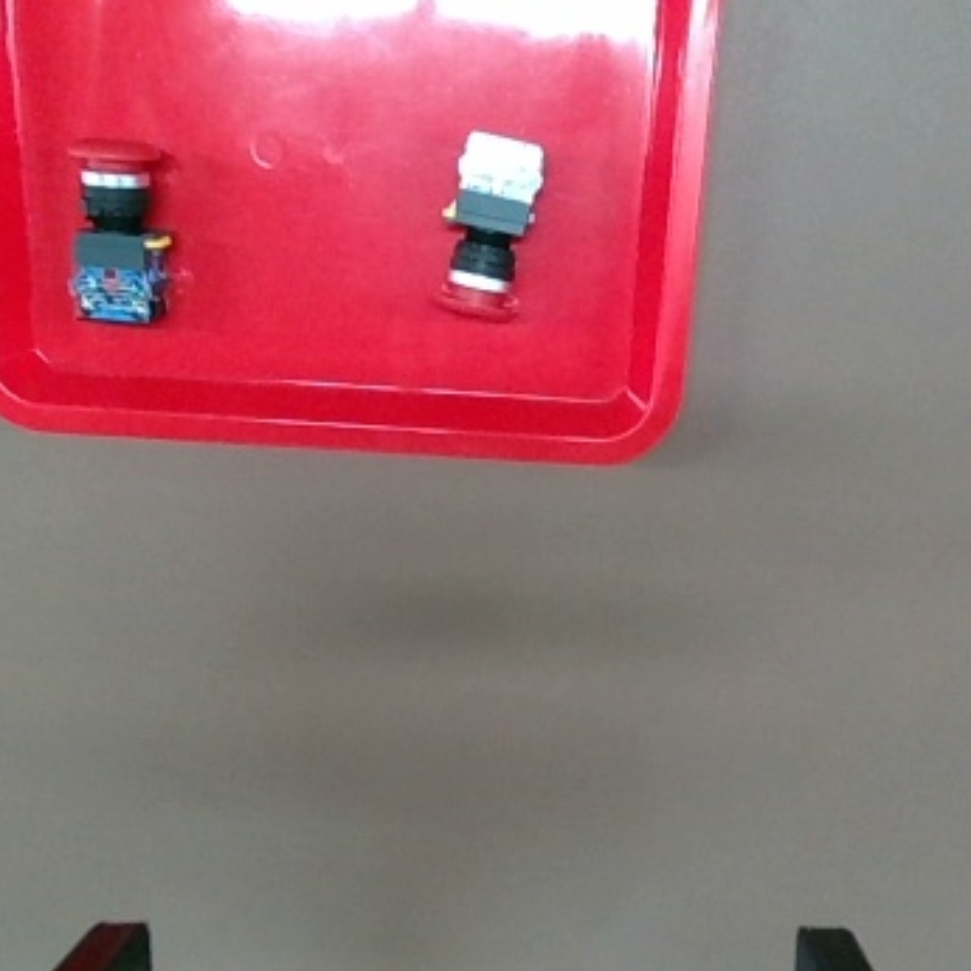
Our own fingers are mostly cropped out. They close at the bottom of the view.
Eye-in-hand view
Question: How much further along its pointing direction must the tool tip go to reach the level of the red tray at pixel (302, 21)? (in inches) Roughly is fine. Write numbers in words.
Answer: thirteen inches

Question: How far is the red tray laterally from where the fingertips are? (in inches) Roughly is fine. Write numbers in words.
Answer: left by four inches

Question: Self-check: in my camera frame, up or down to aim at the red tray?
Answer: up

